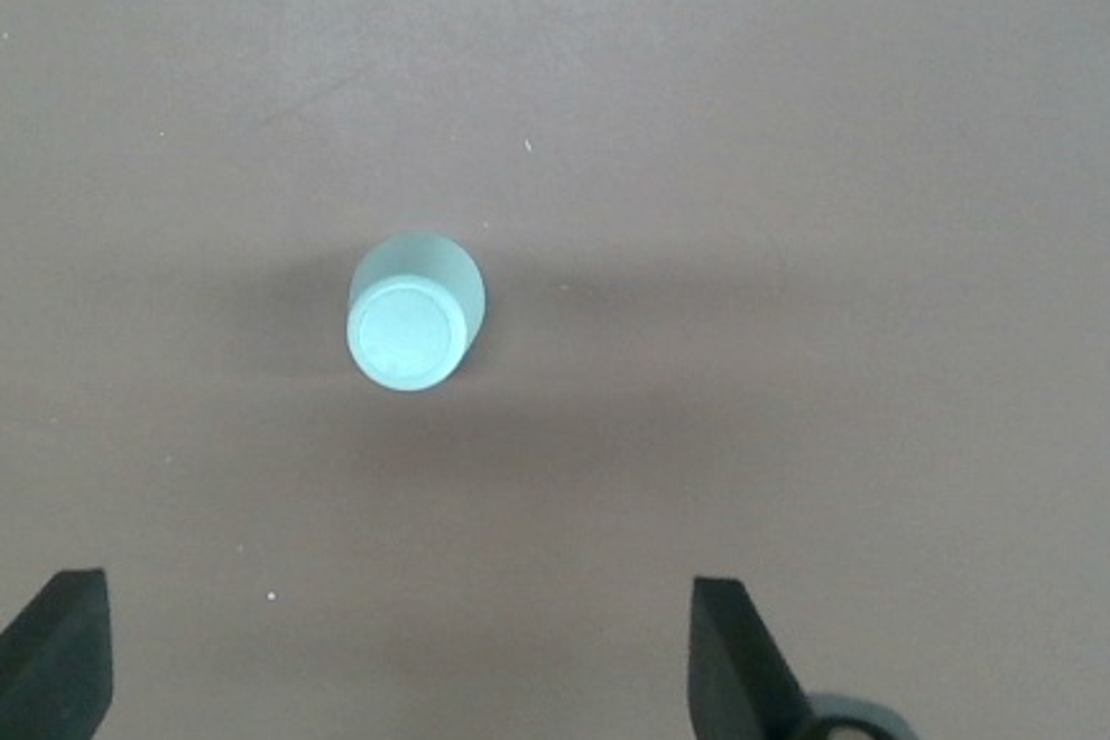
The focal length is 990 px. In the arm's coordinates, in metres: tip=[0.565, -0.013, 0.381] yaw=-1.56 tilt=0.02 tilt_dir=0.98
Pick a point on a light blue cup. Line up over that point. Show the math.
Light blue cup: pixel (414, 287)
Where the gripper would land: (455, 299)
Gap right in the image ≈ -0.018 m
Gap up in the image ≈ 0.006 m
Image right, in the arm's axes = (cos(yaw), sin(yaw)) = (cos(-1.56), sin(-1.56)) = (0.011, -1.000)
Image up, in the arm's axes = (-sin(yaw), cos(yaw)) = (1.000, 0.011)
Move = gap right × image right + gap up × image up = -0.018 × (0.011, -1.000) + 0.006 × (1.000, 0.011) = (0.006, 0.018) m
Goal = tip + move = (0.565, -0.013) + (0.006, 0.018) = (0.571, 0.005) m
Distance to move = √(0.006² + 0.018²) = 0.019 m
Already lined up (within 0.02 m)? 0.019 < 0.02, so yes
